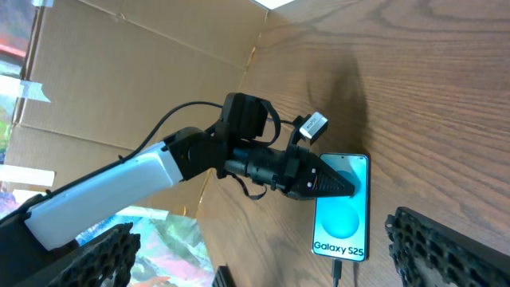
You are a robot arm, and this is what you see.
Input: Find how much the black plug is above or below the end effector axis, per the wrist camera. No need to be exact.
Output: Nudge it 24 centimeters down.
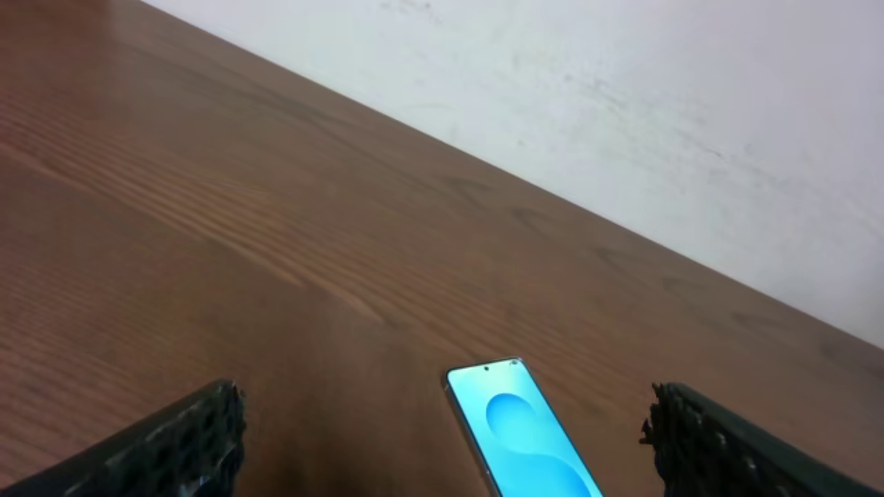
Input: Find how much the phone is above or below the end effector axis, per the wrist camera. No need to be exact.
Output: Nudge it 16 centimeters down.
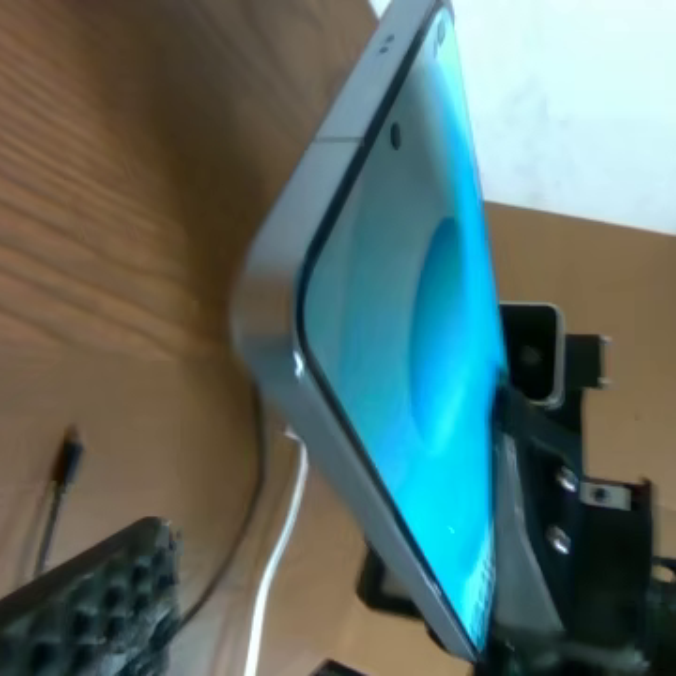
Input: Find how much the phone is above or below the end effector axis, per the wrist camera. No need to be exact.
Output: Nudge it 4 centimeters up.
